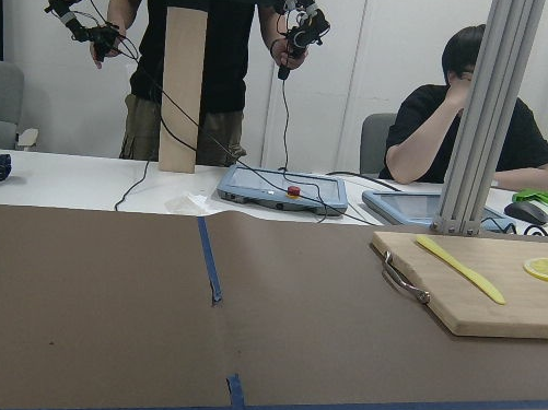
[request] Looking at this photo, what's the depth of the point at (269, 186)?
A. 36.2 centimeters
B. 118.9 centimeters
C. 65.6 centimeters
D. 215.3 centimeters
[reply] B.
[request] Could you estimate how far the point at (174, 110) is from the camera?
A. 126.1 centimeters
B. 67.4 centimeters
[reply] A.
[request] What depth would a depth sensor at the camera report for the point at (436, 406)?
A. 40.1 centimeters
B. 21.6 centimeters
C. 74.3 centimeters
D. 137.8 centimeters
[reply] A.
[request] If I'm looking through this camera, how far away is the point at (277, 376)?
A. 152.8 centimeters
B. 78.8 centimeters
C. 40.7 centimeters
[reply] C.
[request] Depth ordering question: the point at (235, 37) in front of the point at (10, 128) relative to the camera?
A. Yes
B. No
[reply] A.
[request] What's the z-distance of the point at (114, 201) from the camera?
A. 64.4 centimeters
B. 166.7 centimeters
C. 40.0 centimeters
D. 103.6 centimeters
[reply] D.
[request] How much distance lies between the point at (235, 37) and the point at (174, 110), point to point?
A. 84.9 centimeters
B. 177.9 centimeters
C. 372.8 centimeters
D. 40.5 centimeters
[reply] D.
